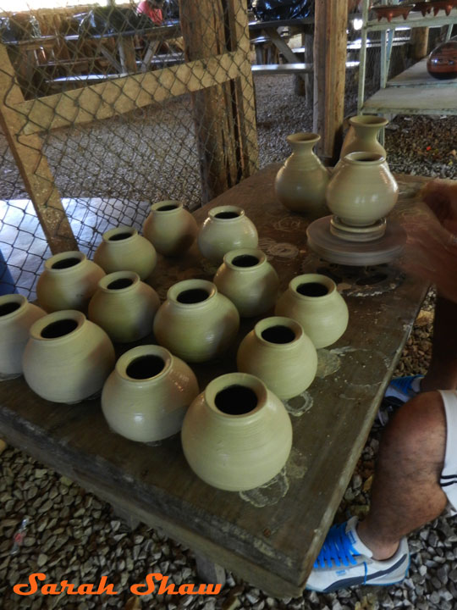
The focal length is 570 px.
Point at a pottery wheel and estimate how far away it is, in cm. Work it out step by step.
Pixel: (355, 247)
Edges: (308, 242), (402, 247)
Size in the image = √((402 − 308)² + (247 − 242)²) = 94 px
Real size ≈ 22.2 cm
Distance from the camera = focal length × real size / size in the image = 570 × 22.2 / 94 = 134.6 cm
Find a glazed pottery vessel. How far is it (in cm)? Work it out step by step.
Pixel: (236, 433)
Edges: (233, 490), (240, 373)
Size in the image = √((240 − 233)² + (490 − 373)²) = 117 px
Real size ≈ 18.7 cm
Distance from the camera = focal length × real size / size in the image = 570 × 18.7 / 117 = 91.1 cm
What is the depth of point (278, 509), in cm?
91.2
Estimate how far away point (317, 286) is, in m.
1.216
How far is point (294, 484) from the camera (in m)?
0.943
